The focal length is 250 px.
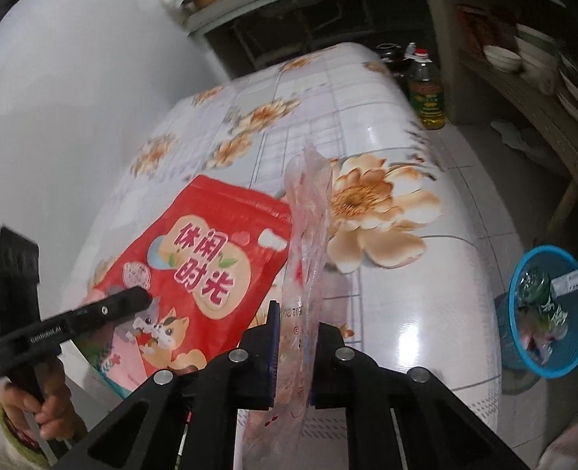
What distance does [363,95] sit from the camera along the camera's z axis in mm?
277

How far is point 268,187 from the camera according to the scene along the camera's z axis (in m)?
0.236

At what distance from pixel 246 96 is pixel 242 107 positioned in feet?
0.209

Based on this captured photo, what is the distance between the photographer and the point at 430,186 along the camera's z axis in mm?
165

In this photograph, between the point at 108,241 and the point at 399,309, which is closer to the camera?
the point at 399,309

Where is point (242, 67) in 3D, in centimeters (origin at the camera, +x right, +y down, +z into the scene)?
(-25.8, -95.5, 114.6)

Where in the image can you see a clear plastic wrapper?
(307, 224)

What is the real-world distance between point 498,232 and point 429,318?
675 millimetres

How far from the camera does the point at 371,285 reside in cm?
14.1

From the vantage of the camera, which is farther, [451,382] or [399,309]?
[399,309]

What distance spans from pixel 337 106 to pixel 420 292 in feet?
0.823

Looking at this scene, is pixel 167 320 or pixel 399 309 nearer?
pixel 399 309

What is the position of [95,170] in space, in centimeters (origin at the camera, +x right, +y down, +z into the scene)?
(-45.1, -16.0, 43.0)

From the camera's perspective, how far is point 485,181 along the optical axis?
2.045ft

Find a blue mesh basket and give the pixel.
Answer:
[551,264]

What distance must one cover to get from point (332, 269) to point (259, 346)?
8.7 centimetres

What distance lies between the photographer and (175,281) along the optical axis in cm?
17.8

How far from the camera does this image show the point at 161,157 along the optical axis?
43.3 centimetres

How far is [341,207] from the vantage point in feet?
0.605

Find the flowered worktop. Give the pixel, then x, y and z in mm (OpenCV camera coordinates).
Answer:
(411,304), at (70, 39, 124)
